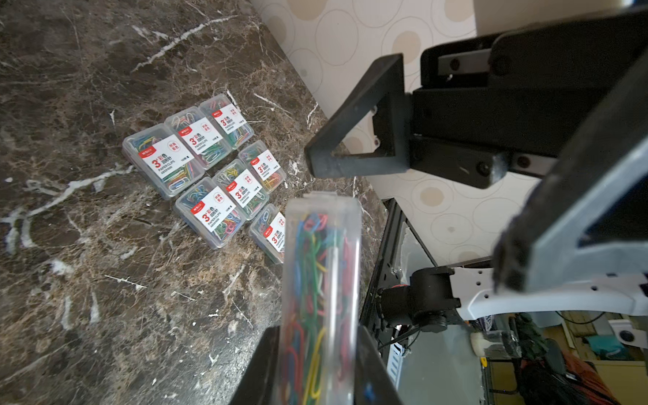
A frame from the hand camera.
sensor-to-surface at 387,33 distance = 20.7 inches
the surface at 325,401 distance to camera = 2.4 inches
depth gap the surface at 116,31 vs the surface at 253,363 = 8.8 inches
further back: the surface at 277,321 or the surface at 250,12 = the surface at 250,12
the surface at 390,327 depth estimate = 18.8 inches
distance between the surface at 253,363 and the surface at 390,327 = 18.6 inches
